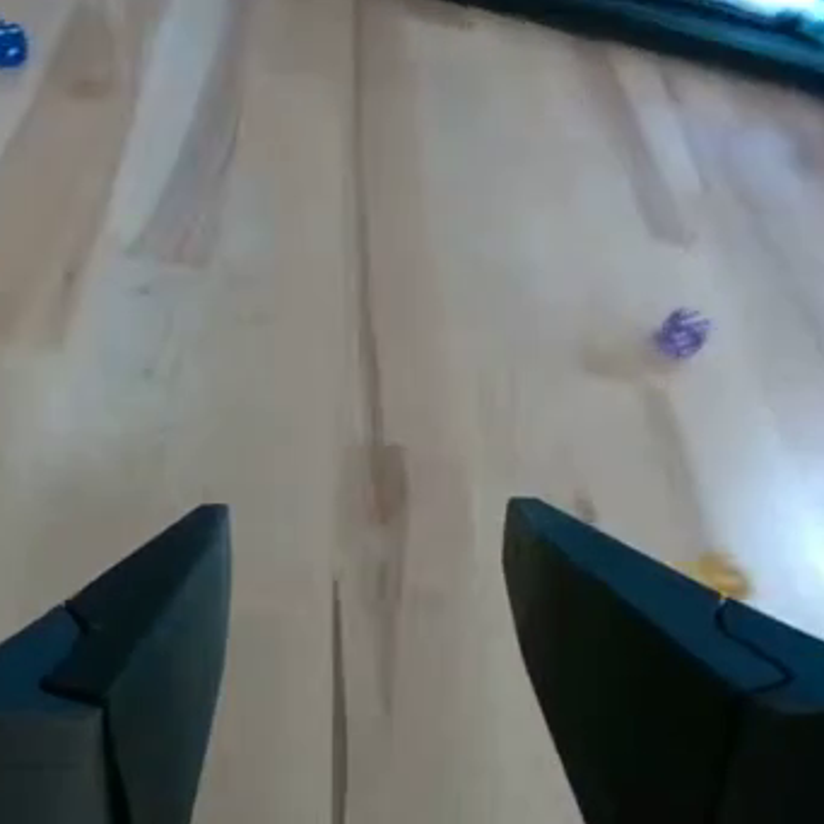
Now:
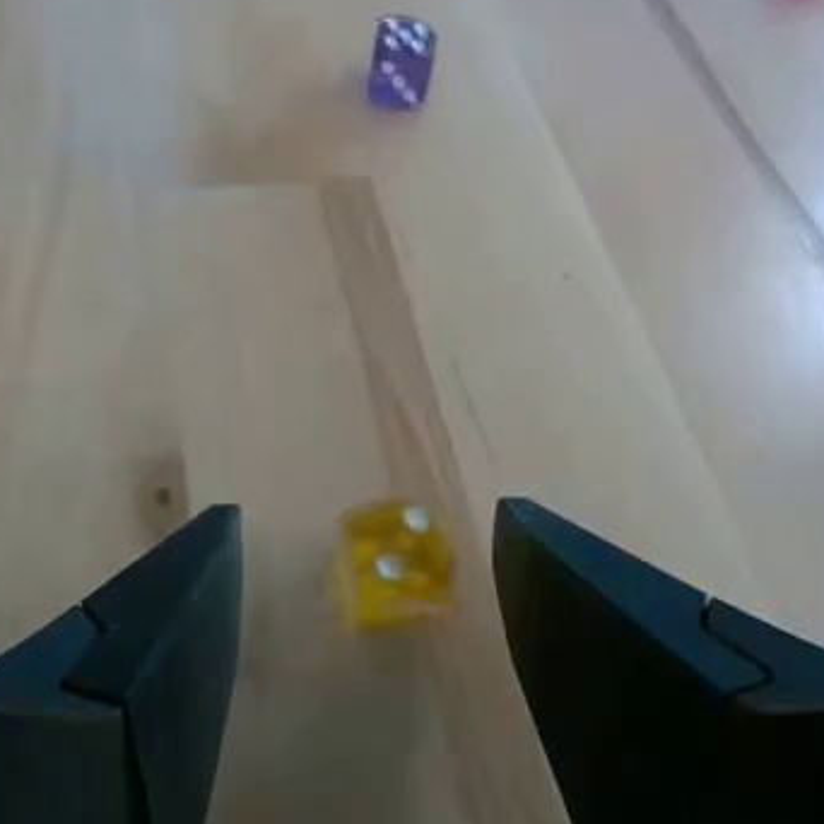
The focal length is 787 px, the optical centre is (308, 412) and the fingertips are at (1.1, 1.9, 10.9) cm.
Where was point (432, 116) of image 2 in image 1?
[694, 363]
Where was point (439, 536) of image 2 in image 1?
[745, 588]
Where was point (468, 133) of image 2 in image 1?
[716, 377]
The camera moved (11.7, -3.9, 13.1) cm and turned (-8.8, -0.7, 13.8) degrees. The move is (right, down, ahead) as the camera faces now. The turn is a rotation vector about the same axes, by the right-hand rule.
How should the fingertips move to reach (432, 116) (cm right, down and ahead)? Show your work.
In image 1: (694, 363)
Lens distortion: small
Without the rotation = (694, 363) rotated by (8.8, 0.7, -13.8) degrees = (680, 144)
Shift in x = 680 − 432 = 248 px
Pixels from centre = 680 − 308 = 372 px
Depth = (focal length × move right − pixels from centre × move ahead) ÷ shift = (787 × 11.7 − 372 × 13.1) ÷ 248 = (9207.9 − 4873.2) ÷ 248 = 4334.7 ÷ 248 = 17.5 cm
Right of the camera = (x − centre x) × depth ÷ focal length = (432 − 308) × 17.5 ÷ 787 = 2.8 cm
Down from the camera = (y − centre y) × depth ÷ focal length = (116 − 412) × 17.5 ÷ 787 = -6.6 cm
Offset = (right, down, depth) − fingertips = (2.8, -6.6, 17.5) − (1.1, 1.9, 10.9) = (1.7, -8.5, 6.6) cm
Would the fingertips close on that exact spot? no
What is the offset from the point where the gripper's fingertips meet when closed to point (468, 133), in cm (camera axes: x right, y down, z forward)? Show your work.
In image 1: (716, 377)
Lens distortion: small
Without the rotation = (716, 377) rotated by (8.8, 0.7, -13.8) degrees = (704, 153)
Shift in x = 704 − 468 = 236 px
Pixels from centre = 704 − 308 = 396 px
Depth = (focal length × move right − pixels from centre × move ahead) ÷ shift = (787 × 11.7 − 396 × 13.1) ÷ 236 = (9207.9 − 5187.6) ÷ 236 = 4020.3 ÷ 236 = 17.0 cm
Right of the camera = (x − centre x) × depth ÷ focal length = (468 − 308) × 17.0 ÷ 787 = 3.5 cm
Down from the camera = (y − centre y) × depth ÷ focal length = (133 − 412) × 17.0 ÷ 787 = -6.0 cm
Offset = (right, down, depth) − fingertips = (3.5, -6.0, 17.0) − (1.1, 1.9, 10.9) = (2.4, -7.9, 6.1) cm
Would the fingertips close on that exact spot? no
